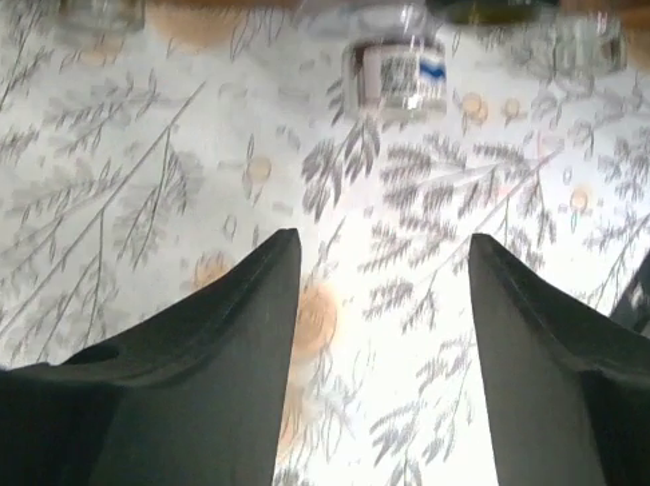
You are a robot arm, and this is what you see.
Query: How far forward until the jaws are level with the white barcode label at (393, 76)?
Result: 5.2 centimeters
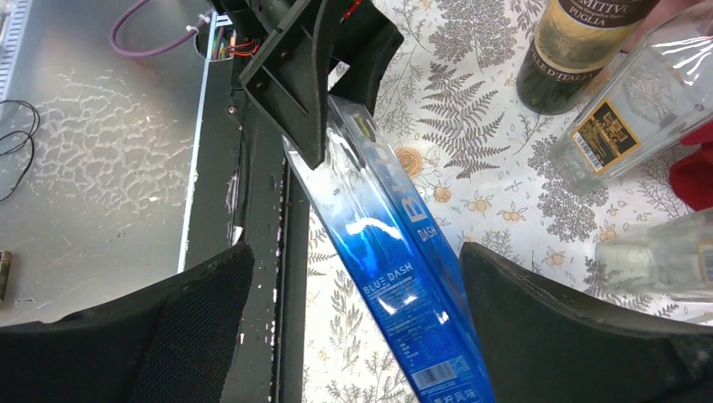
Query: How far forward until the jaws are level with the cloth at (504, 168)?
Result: 21.3 centimeters
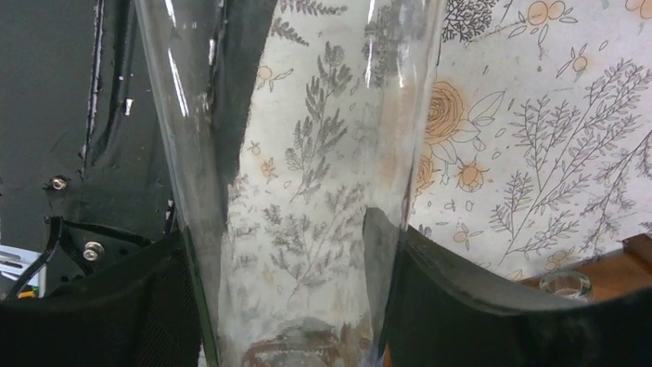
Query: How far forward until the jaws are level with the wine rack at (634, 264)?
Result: 4.2 centimeters
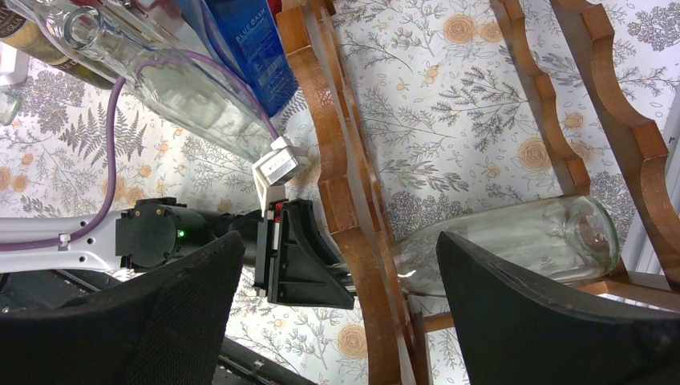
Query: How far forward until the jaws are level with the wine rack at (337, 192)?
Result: 2.6 centimeters
